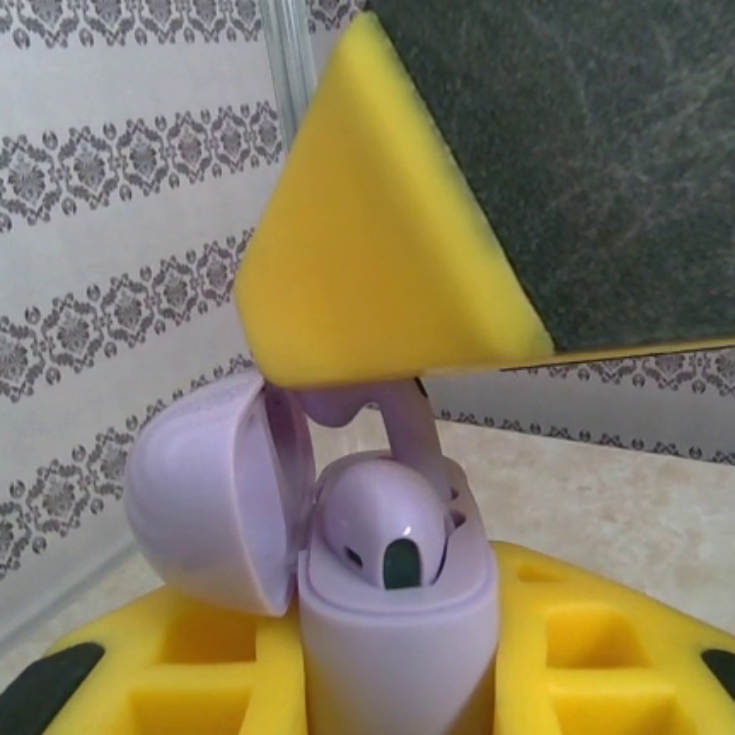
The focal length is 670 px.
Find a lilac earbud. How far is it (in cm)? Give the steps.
Location: (386, 522)
Opposite edges: (337, 474), (437, 574)
Apparent span = sqrt((437 - 337)^2 + (574 - 474)^2) = 141 px
True span ≈ 1.4 cm
Distance = focal length * true span / apparent span = 670 * 1.4 / 141 = 6.7 cm
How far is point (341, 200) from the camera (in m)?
0.06
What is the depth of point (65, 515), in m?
0.59
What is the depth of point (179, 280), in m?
0.69
